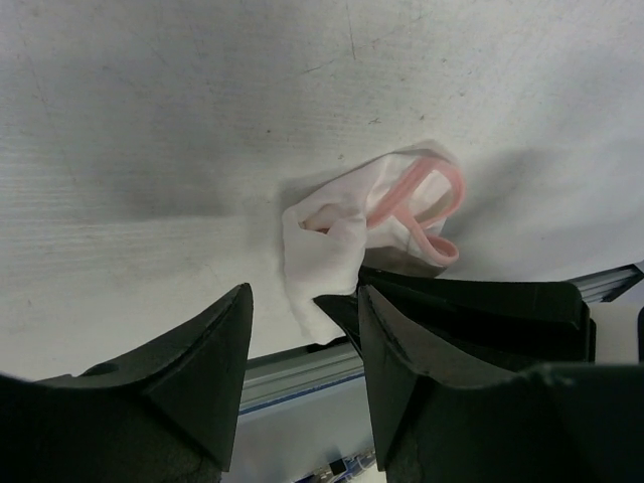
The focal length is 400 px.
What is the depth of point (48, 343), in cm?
18.1
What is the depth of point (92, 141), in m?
0.121
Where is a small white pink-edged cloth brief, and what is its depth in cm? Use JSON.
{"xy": [383, 211], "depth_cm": 19.6}
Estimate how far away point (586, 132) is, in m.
0.239
